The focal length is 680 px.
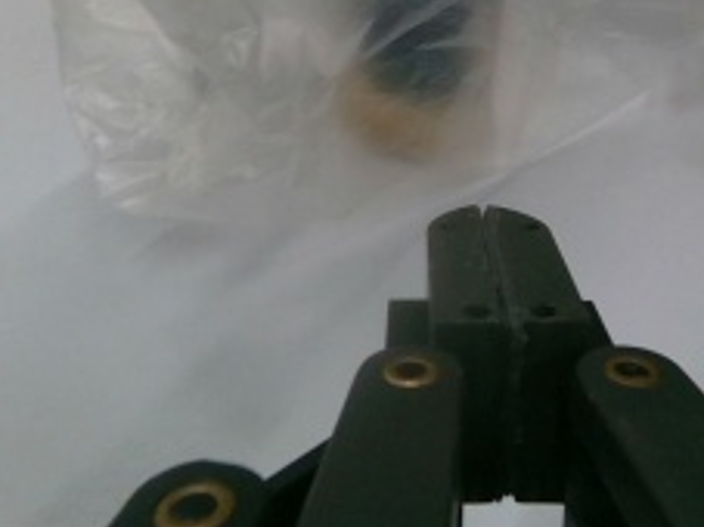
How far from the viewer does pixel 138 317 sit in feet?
0.721

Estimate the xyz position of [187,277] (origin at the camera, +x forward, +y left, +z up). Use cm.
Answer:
(23.0, 5.4, -0.4)

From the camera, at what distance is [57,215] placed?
24.6 centimetres

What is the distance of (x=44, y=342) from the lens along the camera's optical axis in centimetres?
21.3

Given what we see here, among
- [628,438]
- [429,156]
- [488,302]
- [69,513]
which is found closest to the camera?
[628,438]

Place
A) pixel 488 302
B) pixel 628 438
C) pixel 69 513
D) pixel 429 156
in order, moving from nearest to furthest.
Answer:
pixel 628 438 < pixel 488 302 < pixel 69 513 < pixel 429 156

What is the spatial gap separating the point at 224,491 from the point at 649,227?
23.3 cm

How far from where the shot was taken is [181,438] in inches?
7.68

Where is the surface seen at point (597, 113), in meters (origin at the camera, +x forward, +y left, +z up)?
(0.297, -0.113, 0.069)

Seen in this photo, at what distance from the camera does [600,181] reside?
0.269 meters

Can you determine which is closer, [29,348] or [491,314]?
[491,314]

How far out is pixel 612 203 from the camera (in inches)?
10.28

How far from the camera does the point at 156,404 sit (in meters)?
0.201

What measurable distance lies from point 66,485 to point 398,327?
133 mm

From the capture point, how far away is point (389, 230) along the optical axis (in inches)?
9.71

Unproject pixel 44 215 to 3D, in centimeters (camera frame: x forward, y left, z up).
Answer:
(24.6, 10.6, 1.7)

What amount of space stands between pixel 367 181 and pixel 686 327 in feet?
0.417

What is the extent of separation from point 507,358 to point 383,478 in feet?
0.091

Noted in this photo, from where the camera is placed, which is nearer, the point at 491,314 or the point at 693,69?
the point at 491,314

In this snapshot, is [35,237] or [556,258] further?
[35,237]

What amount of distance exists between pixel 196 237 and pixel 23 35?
15.3 cm

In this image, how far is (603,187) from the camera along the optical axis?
26.7 centimetres

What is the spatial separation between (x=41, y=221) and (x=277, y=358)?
10.0 centimetres
